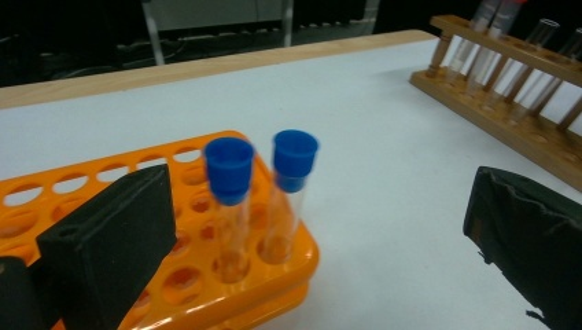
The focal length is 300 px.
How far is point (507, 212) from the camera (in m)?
0.071
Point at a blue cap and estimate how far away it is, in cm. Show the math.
Position in the image: (229, 153)
Opposite edges: (228, 138), (228, 205)
Span in pixels = 205 − 138 = 67 px
True span ≈ 2.3 cm
Depth = focal length × true span ÷ span in pixels = 300 × 2.3 ÷ 67 = 10.3 cm
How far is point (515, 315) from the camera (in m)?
0.181
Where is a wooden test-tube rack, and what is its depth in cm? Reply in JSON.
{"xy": [542, 139], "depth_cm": 30.2}
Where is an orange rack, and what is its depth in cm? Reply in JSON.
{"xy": [187, 300], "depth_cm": 12.8}
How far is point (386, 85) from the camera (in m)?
0.396
